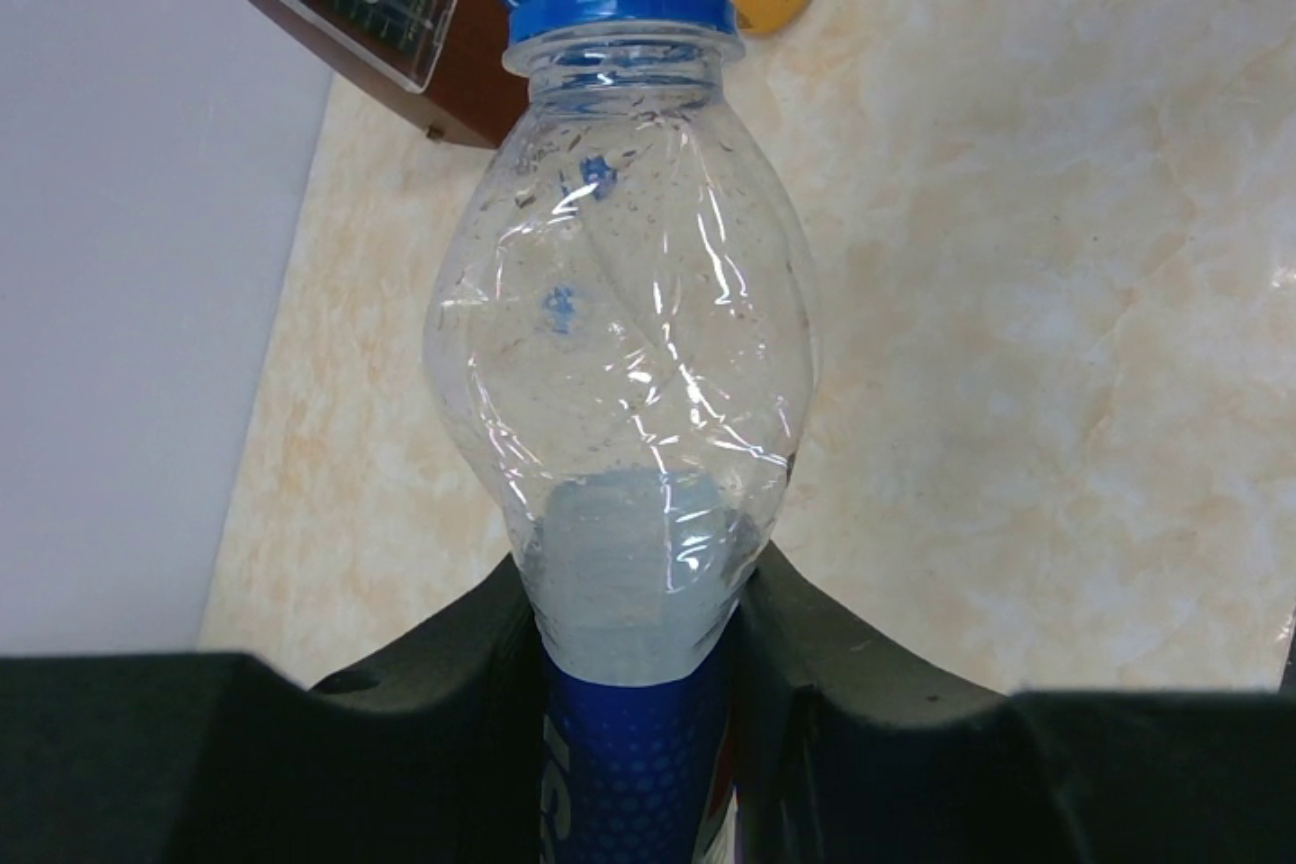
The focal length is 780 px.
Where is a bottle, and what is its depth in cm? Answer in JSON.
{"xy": [623, 351], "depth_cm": 9.1}
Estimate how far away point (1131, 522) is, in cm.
26.2
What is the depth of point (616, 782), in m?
0.102
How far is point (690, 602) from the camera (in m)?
0.095
